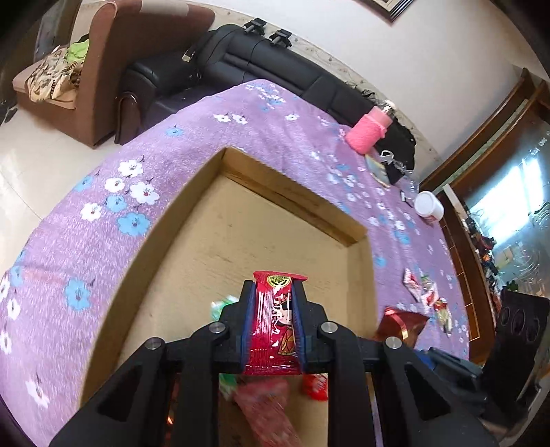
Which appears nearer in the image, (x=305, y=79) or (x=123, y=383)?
(x=123, y=383)

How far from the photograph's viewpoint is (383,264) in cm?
30.8

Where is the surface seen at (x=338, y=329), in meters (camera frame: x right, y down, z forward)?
(0.025, 0.039, 0.074)

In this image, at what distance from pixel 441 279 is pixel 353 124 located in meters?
1.26

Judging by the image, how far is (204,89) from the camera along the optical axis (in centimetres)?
107.2

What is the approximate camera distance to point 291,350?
0.09 meters

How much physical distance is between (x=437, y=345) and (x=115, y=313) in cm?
50.4

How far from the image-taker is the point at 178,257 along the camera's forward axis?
156 mm

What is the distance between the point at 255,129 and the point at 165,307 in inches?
11.59

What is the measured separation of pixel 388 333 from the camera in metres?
0.13

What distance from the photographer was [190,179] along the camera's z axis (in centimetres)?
15.7

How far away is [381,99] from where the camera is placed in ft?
4.25

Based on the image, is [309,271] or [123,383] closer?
[123,383]

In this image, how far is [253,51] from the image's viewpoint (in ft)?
3.33

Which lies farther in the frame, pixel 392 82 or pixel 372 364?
pixel 392 82

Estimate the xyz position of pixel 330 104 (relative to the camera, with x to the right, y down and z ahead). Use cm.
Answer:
(38.8, -86.1, 121.6)

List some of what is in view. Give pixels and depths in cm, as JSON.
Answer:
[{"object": "open cardboard box", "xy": [261, 220], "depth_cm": 22.3}, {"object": "purple floral cloth", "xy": [103, 213], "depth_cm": 13.1}, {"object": "dark red foil packet", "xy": [400, 325], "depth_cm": 11.8}, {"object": "red snack packet", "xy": [273, 330], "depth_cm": 9.3}]

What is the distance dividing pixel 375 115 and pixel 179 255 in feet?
1.93
